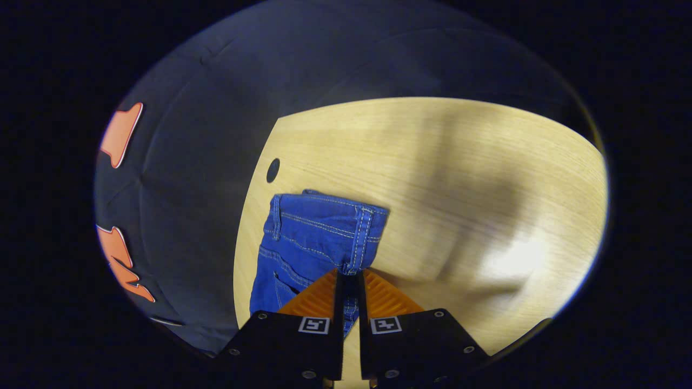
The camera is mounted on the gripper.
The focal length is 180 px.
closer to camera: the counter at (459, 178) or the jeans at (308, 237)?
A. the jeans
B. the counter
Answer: B
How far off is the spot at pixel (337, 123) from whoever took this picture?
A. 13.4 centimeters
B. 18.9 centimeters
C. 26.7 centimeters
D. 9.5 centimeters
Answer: B
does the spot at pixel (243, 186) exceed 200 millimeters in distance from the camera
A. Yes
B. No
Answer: A
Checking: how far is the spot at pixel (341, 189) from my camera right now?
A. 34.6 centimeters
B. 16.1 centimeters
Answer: B
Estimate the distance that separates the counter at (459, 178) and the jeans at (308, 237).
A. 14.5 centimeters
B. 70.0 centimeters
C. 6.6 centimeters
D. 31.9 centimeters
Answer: A
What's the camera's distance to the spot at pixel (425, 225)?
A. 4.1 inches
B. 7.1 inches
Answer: A
